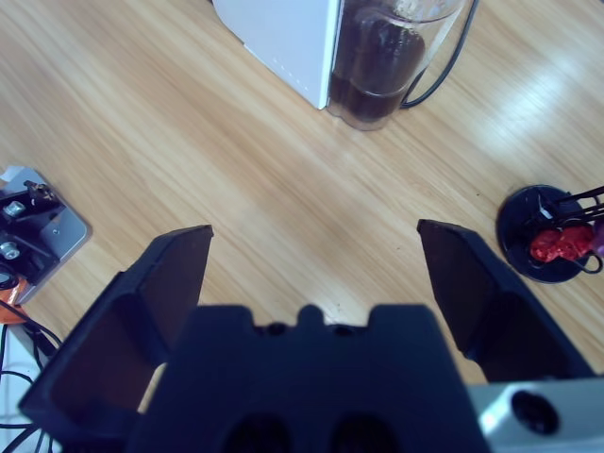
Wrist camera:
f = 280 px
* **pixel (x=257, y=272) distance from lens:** 0.300 metres.
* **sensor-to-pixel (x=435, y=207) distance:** 0.316 metres.
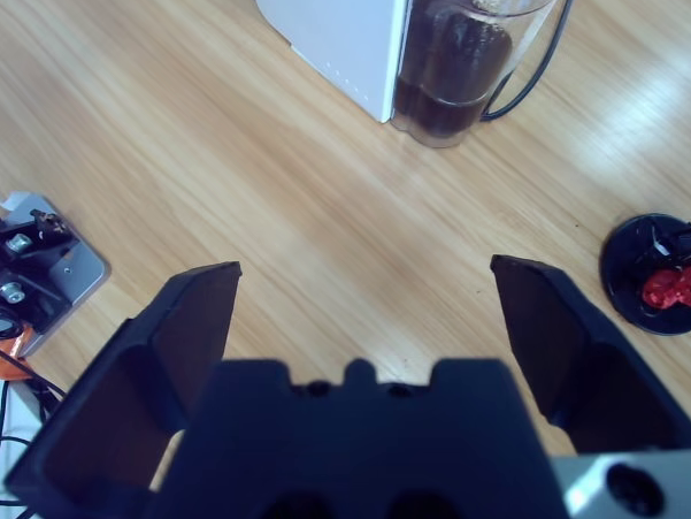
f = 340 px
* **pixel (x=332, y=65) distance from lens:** 0.320 metres.
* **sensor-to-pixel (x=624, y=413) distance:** 0.064 metres.
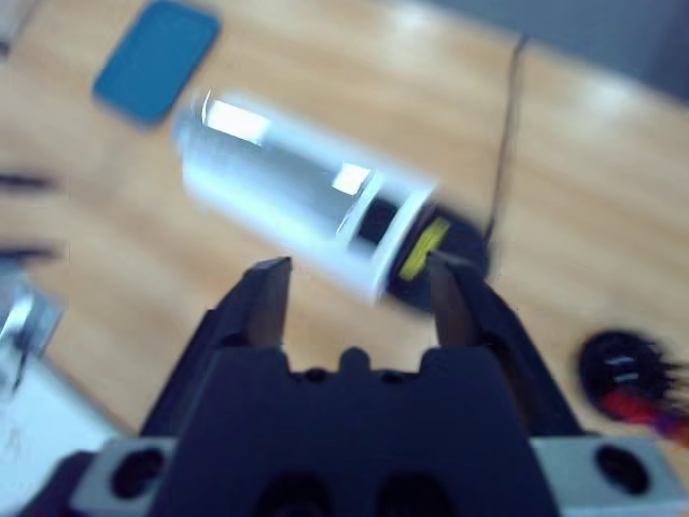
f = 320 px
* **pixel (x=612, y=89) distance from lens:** 0.412 metres.
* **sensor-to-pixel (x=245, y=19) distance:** 0.520 metres.
